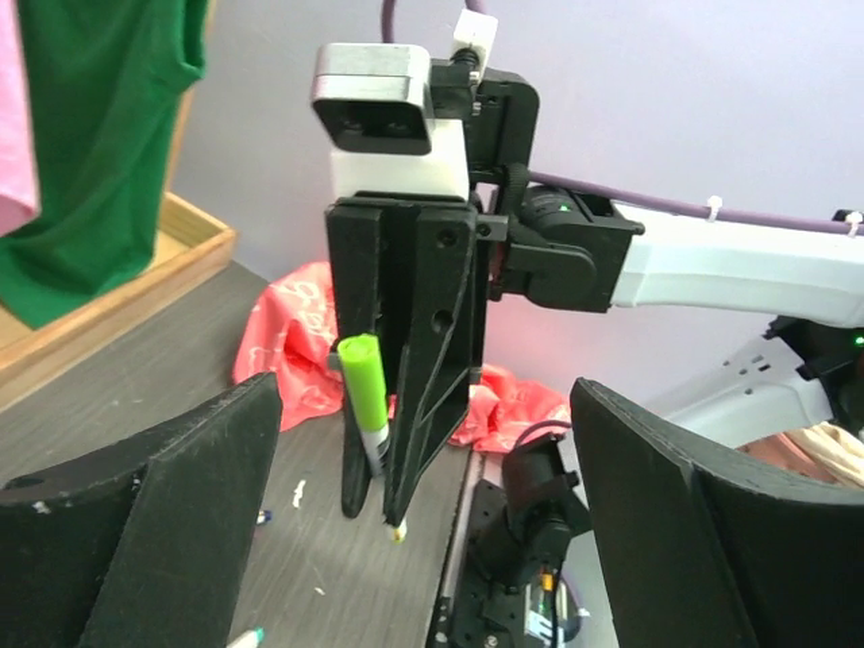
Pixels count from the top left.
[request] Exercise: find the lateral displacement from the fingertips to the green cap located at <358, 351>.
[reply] Left 21 mm
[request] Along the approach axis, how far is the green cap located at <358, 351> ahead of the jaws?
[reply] 16 mm
